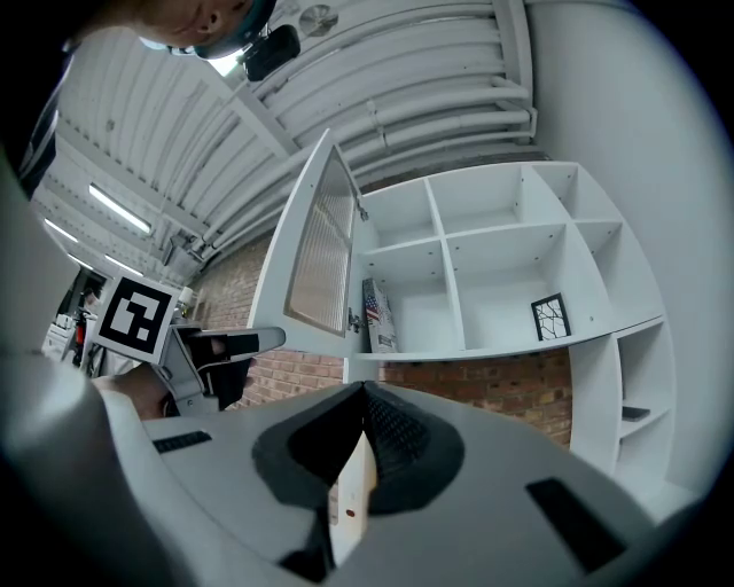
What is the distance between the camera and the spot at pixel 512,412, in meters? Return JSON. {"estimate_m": 0.423}
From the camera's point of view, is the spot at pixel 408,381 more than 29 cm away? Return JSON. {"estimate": true}
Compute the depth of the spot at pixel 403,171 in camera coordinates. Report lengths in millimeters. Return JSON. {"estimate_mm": 1112}
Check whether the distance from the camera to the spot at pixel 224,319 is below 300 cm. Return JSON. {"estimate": true}
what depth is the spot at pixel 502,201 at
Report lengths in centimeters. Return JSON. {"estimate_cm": 58.5}
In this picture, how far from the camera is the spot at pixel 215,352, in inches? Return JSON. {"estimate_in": 4.8}
